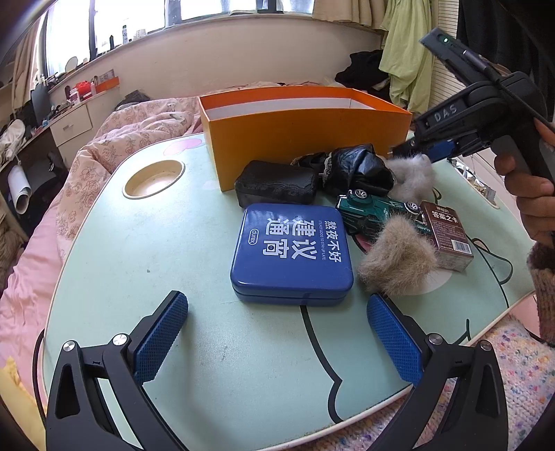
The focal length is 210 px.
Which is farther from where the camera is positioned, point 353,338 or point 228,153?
point 228,153

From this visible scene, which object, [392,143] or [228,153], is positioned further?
[392,143]

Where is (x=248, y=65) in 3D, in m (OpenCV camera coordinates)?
(-0.173, -1.065, 1.045)

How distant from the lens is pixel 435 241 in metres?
0.12

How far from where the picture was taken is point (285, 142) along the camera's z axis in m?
0.17

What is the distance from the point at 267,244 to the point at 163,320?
68mm

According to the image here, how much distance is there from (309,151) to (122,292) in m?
0.20

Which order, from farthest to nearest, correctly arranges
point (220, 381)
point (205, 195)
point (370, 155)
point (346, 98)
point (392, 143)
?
point (346, 98) > point (392, 143) > point (205, 195) > point (370, 155) > point (220, 381)

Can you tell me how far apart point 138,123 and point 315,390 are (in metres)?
0.85

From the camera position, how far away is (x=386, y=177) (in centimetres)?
13.2

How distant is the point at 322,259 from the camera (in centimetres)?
11.1

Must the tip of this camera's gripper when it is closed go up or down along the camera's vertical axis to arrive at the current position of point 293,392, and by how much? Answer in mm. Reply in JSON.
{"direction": "down", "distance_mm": 42}

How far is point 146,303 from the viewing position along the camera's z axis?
0.367ft

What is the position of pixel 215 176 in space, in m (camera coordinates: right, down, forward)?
(-0.061, -0.057, 0.205)

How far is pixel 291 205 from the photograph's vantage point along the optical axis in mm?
139

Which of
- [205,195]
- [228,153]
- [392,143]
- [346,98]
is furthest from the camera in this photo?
[346,98]

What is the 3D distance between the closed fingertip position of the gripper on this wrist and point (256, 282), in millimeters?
31

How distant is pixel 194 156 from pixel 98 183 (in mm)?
315

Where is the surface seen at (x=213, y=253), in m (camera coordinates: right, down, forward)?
(-0.042, 0.014, 0.140)

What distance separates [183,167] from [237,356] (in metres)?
0.21

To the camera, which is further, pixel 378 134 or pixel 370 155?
pixel 378 134

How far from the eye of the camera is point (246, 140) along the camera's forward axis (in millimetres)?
159

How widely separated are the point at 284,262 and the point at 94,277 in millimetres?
150

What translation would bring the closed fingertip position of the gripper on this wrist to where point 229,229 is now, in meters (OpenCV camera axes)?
(-0.034, -0.037, 0.024)

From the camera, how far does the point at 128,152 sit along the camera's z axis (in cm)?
42.3

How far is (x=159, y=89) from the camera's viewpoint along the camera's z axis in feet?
3.38

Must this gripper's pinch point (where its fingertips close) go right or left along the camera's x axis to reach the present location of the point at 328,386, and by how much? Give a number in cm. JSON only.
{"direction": "right", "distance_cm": 2.6}
